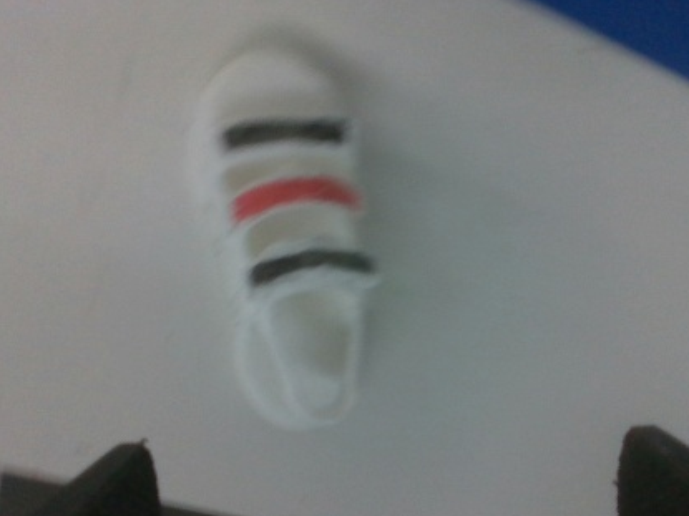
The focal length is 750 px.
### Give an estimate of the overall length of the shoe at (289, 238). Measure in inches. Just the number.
5.1

